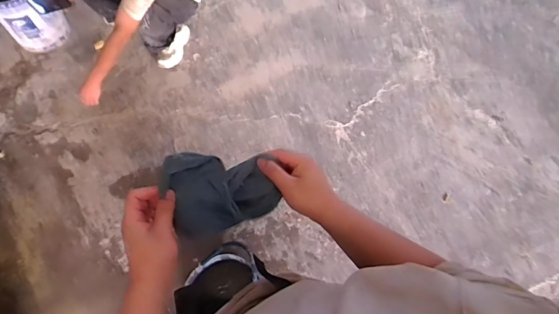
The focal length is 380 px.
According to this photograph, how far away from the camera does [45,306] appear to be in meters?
1.620

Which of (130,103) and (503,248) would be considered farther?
(130,103)

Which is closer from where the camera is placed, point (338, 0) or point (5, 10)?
point (5, 10)

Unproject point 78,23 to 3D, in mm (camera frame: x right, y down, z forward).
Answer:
(-1128, -748, 2153)

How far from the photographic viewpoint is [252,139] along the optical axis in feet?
6.283

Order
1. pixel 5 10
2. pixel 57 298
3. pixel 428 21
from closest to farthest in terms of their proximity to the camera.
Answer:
1. pixel 57 298
2. pixel 5 10
3. pixel 428 21

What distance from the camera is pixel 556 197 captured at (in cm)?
189.2

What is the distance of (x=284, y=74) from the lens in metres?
2.047

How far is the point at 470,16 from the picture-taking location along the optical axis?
2.345 metres

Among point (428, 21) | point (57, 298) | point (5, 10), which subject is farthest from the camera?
point (428, 21)

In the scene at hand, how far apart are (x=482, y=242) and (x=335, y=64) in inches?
45.26

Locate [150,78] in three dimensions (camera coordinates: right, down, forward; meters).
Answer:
(-0.679, -0.413, 2.019)

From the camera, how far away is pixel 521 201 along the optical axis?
185.7cm

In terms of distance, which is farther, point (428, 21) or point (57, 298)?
point (428, 21)

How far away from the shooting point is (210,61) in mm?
2102

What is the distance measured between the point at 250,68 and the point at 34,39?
43.91 inches

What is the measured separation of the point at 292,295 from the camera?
495 millimetres

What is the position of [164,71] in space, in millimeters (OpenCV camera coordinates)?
(-607, -451, 2027)

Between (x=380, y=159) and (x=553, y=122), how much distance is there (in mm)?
969

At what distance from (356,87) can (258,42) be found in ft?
1.949

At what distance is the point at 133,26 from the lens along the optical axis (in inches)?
62.97

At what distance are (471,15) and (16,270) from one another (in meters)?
2.767

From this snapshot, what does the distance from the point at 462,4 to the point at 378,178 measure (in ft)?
4.341
